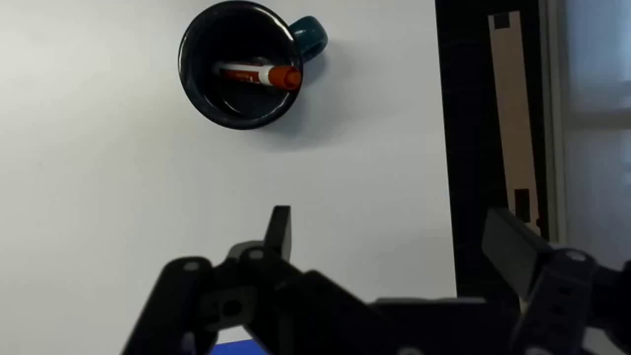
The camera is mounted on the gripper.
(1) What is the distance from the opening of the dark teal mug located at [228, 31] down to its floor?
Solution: 8.6cm
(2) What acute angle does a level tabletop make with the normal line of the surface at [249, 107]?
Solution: 84 deg
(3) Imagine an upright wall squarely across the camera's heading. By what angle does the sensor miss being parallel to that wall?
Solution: 81 deg
